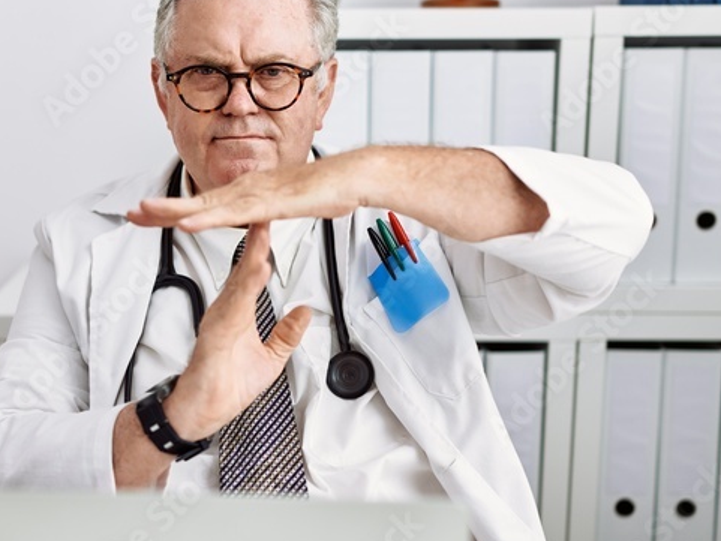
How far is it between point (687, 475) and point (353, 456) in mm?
1061

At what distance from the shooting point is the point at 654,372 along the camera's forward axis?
2.26 m

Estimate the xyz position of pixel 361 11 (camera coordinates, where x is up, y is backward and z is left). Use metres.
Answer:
(0.44, -2.10, 0.00)

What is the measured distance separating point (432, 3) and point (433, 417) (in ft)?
3.39

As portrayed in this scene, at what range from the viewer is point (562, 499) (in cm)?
227

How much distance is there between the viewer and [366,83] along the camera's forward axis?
2.12m

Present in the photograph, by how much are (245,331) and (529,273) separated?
0.41m

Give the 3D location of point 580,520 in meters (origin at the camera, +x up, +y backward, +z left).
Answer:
(-0.47, -2.28, -0.41)

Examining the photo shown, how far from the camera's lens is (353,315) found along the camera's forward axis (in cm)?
147

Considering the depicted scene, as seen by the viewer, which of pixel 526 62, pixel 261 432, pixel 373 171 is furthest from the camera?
pixel 526 62

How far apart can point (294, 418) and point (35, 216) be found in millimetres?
1165

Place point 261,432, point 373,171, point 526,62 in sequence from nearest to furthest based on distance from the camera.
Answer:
point 373,171
point 261,432
point 526,62

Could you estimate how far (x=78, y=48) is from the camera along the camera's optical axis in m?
2.35

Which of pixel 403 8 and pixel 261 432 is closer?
pixel 261 432

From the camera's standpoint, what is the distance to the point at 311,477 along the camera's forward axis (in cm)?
141

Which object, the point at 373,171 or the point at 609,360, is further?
the point at 609,360

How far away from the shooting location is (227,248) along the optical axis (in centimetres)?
152

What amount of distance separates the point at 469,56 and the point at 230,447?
3.28 ft

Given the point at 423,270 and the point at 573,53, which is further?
the point at 573,53

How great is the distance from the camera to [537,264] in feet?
4.38

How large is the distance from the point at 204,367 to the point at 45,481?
24 centimetres

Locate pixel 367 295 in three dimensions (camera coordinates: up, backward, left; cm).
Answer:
(-3, -149, -1)

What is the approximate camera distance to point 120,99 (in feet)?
7.78
